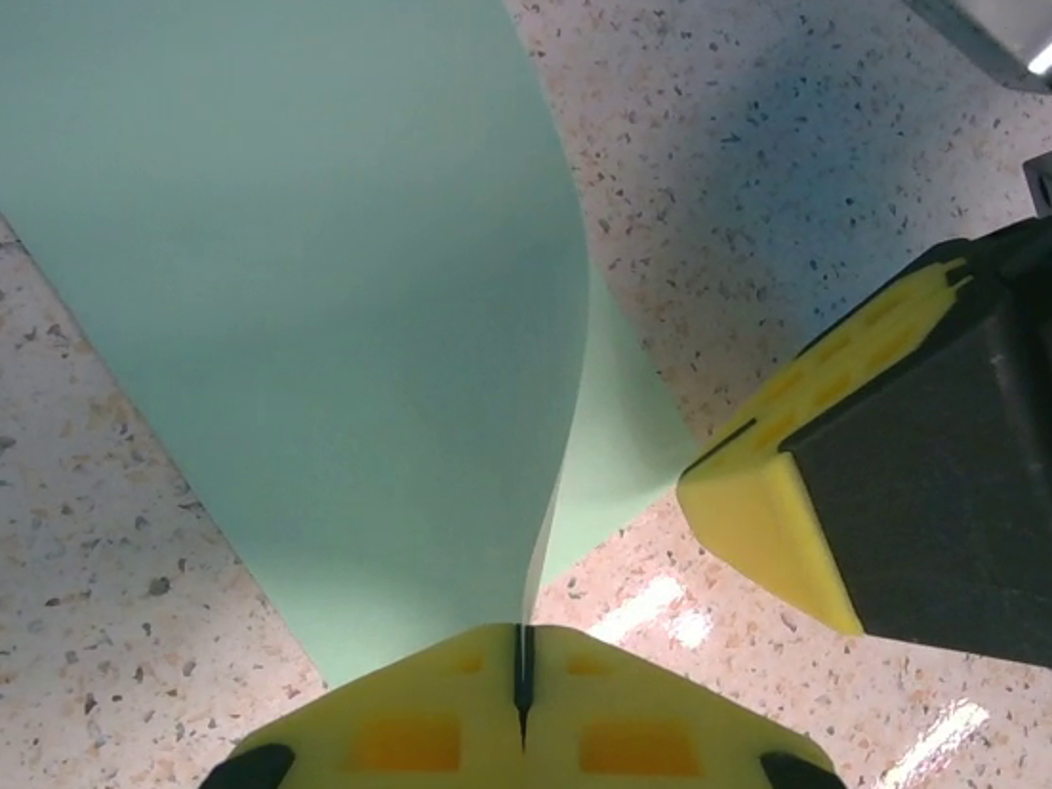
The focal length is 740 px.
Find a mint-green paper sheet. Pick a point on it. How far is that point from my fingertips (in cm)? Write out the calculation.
Where the fingertips would meet: at (526, 666), depth ≈ 9.3 cm
Mint-green paper sheet: at (273, 155), depth ≈ 14.5 cm
Ahead = object depth − fingertip depth = 14.5 − 9.3 = 5.2 cm
Right of the fingertips ≈ -4.9 cm
Down from the fingertips ≈ -8.1 cm
Distance = √(ahead² + right² + down²) = √(5.2² + (-4.9)² + (-8.1)²) = 10.8 cm
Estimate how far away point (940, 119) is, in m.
0.203
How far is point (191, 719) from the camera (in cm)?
13.7
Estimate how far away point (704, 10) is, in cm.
17.8
